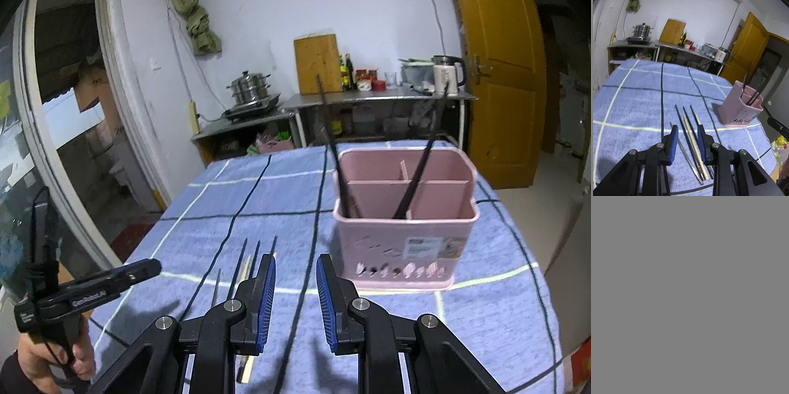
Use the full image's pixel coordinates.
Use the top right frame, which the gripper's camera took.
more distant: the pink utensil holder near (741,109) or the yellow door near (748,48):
yellow door
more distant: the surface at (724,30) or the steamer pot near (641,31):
surface at (724,30)
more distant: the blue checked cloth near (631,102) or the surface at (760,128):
surface at (760,128)
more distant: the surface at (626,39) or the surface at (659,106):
surface at (626,39)
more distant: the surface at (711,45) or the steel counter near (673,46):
surface at (711,45)
